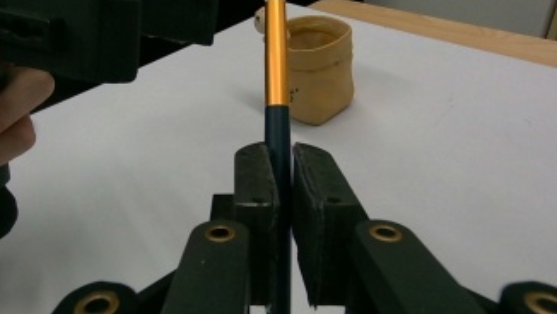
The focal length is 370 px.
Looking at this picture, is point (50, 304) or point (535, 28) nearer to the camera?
point (50, 304)

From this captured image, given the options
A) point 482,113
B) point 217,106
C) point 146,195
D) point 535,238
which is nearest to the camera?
point 535,238

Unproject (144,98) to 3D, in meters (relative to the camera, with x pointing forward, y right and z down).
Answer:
(0.436, -0.163, -0.072)

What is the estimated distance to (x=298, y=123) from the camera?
354 millimetres

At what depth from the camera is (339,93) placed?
13.14 inches

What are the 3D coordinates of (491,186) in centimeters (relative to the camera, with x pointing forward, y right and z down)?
(26.6, 14.5, 2.0)

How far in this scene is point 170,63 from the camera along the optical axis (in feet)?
1.643

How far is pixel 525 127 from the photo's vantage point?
308mm

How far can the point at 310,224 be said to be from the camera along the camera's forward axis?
0.080 metres

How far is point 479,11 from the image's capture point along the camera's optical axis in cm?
136.9

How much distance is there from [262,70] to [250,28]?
5.71 inches

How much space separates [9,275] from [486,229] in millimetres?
329

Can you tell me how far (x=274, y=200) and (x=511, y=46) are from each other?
47.0cm

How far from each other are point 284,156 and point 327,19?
285mm

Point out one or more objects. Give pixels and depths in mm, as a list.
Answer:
- cup [320, 67]: 310 mm
- brush [277, 50]: 94 mm

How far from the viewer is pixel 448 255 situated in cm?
23.0

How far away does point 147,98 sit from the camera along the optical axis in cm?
43.5

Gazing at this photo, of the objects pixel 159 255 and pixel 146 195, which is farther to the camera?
pixel 146 195
